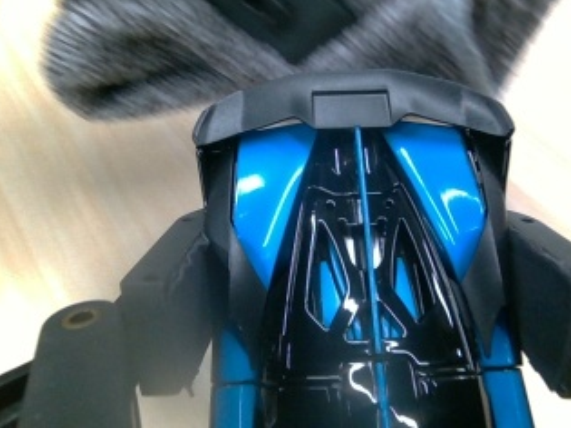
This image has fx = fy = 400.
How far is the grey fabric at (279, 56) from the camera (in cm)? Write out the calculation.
Physical size ≈ 12.6 cm
Opposite edges: (46, 56), (517, 56)
Size in pixels = 517 − 46 = 471 px
Depth = focal length × physical size / size in pixels = 400 × 12.6 / 471 = 10.7 cm
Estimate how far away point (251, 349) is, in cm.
7.2
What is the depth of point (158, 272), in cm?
6.6
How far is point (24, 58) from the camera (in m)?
0.230
